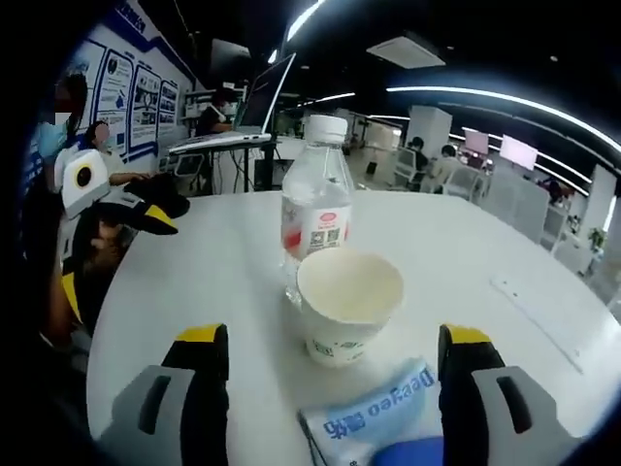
Who is nearer to the camera, pixel (309, 100) or pixel (168, 249)? Answer in a sentence.

Pixel (168, 249) is closest.

Give me the depth of pixel (393, 100). A rough figure will do. Tell me briefly.

Depth: 414 cm.

How far off is pixel (168, 249) from pixel (393, 100)? A rough figure will do. Tell me briefly.

roughly 553 cm

